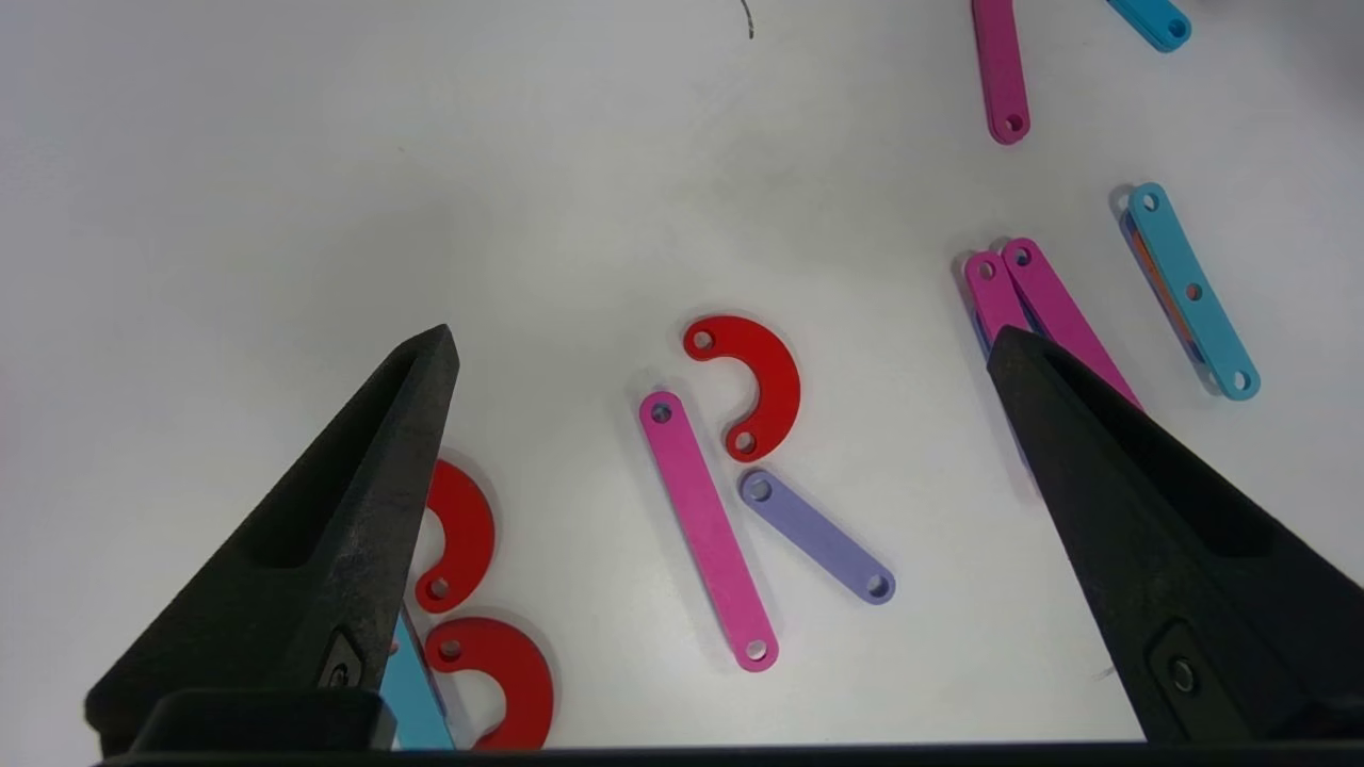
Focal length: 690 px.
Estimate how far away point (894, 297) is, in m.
0.335
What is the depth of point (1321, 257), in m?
0.362
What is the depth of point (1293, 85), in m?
0.368
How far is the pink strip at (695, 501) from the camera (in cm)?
30.5
